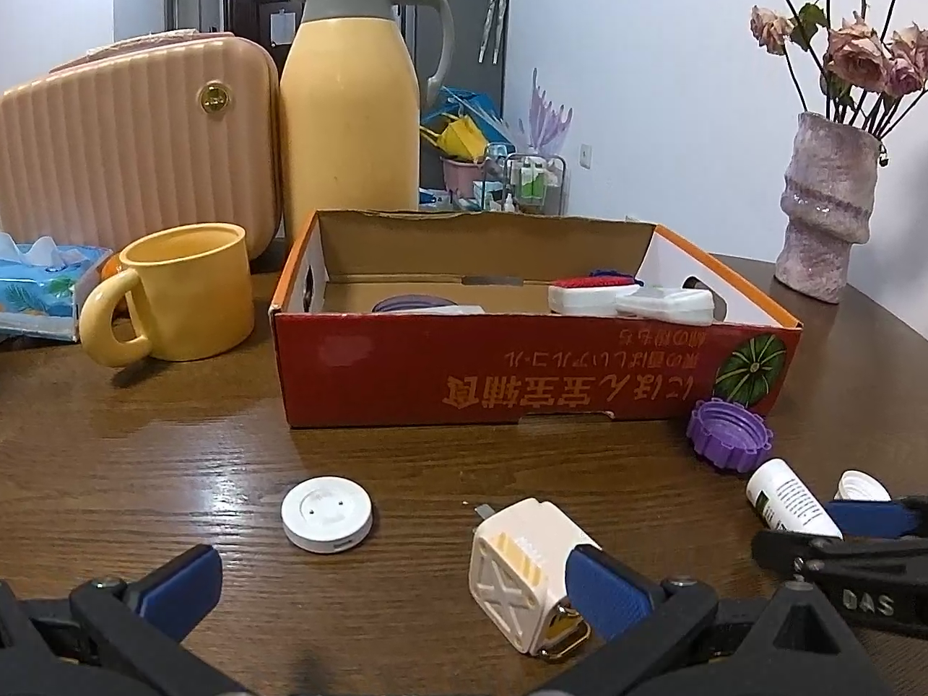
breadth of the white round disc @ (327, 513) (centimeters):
4.0
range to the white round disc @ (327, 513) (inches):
9.2
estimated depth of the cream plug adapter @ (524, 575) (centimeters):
16.9
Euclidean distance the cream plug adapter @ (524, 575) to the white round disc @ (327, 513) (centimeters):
9.8
